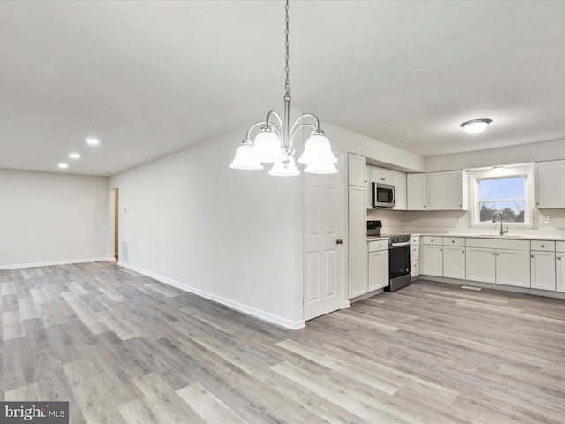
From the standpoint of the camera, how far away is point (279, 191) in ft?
12.1

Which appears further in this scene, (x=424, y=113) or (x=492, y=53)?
(x=424, y=113)

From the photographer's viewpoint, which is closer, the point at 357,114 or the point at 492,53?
the point at 492,53

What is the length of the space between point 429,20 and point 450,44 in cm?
39

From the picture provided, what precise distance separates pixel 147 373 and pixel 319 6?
115 inches

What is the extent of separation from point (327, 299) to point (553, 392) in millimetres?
2205

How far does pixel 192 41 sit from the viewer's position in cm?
215

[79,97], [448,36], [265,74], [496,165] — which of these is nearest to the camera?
[448,36]

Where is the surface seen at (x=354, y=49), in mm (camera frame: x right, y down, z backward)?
(534, -1202, -2262)

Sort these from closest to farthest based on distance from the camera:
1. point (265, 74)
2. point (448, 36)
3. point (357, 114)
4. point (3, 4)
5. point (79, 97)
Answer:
point (3, 4) → point (448, 36) → point (265, 74) → point (79, 97) → point (357, 114)

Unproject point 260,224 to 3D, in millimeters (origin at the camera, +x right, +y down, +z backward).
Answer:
(-277, 164, -3906)

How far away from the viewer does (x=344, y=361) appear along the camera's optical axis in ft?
8.75

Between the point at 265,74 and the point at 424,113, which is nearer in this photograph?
the point at 265,74

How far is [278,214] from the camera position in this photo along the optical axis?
369 centimetres

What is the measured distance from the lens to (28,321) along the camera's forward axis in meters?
3.74

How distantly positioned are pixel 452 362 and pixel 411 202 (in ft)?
13.7

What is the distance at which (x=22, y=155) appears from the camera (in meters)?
5.88

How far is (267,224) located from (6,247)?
24.8 feet

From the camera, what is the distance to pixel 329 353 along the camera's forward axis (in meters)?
2.82

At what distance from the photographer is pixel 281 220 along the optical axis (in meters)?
3.65

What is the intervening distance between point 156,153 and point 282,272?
145 inches

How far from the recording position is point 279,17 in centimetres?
189

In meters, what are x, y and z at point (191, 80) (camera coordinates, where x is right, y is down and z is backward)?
(-0.83, -1.19, -2.77)
